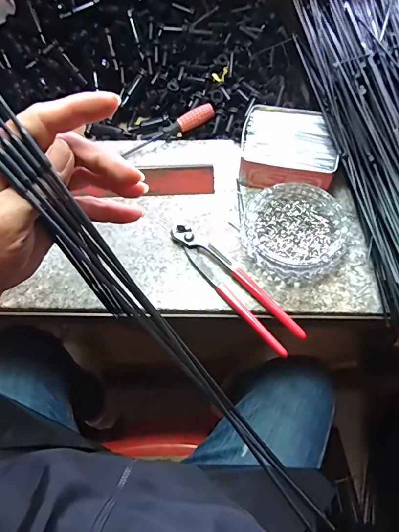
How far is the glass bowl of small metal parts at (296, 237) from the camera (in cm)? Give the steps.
Opposite edges: (240, 233), (352, 233)
True size ≈ 13.6 cm
Apparent size = 352 - 240 = 112 px
Focal length ≈ 370 px
Depth = focal length · true size / apparent size = 370 · 13.6 / 112 = 44.9 cm
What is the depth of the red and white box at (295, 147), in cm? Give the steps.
Opposite edges: (240, 156), (338, 156)
True size ≈ 13.0 cm
Apparent size = 338 - 240 = 98 px
Depth = focal length · true size / apparent size = 370 · 13.0 / 98 = 49.1 cm
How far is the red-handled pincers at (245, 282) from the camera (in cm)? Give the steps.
Opposite edges: (170, 235), (287, 353)
True size ≈ 19.5 cm
Apparent size = √((287 - 170)² + (353 - 235)²) = 166 px
Depth = focal length · true size / apparent size = 370 · 19.5 / 166 = 43.5 cm
